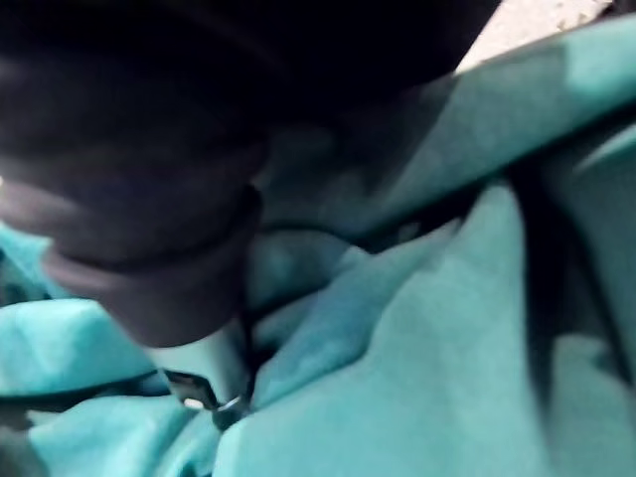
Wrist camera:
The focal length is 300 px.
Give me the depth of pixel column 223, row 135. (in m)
Its depth is about 0.061 meters.
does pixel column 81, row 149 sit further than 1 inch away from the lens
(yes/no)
yes
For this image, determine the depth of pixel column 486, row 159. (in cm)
I'd say 8.9 centimeters.
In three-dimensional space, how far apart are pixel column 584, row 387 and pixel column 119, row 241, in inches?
Roughly 5.2 inches.
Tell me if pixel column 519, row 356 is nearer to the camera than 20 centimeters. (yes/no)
yes
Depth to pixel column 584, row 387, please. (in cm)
It's 8.6 centimeters away.
